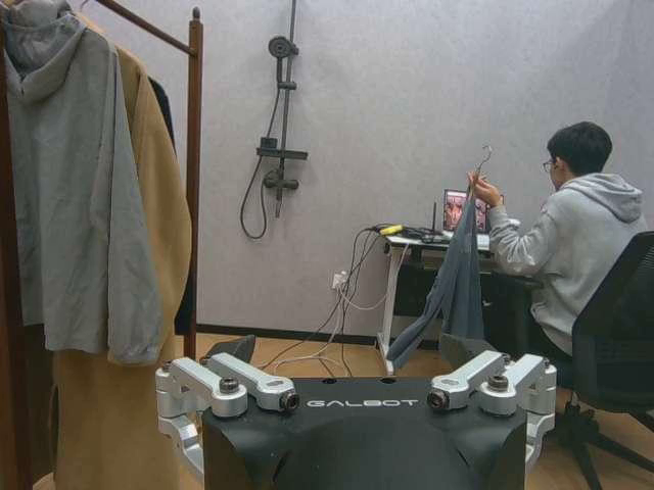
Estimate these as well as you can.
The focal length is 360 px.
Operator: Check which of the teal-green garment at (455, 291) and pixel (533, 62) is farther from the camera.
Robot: pixel (533, 62)
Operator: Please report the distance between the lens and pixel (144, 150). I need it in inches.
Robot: Estimated at 28.9in.
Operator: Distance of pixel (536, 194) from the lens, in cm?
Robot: Around 216.1cm.
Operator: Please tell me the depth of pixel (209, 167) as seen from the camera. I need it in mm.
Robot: Estimated at 2088mm.
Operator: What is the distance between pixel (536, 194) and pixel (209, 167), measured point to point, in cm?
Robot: Estimated: 197.2cm.
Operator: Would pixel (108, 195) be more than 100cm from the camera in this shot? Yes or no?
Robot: No.
